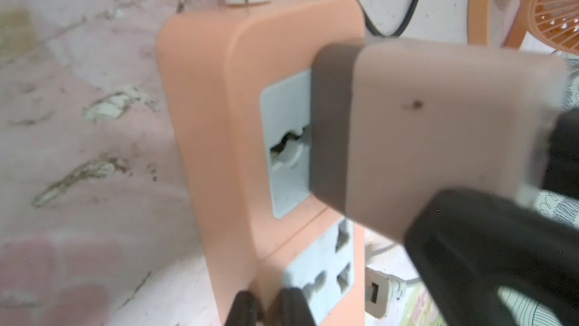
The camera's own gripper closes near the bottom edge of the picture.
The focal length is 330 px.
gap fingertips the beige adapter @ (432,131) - 0.067 m
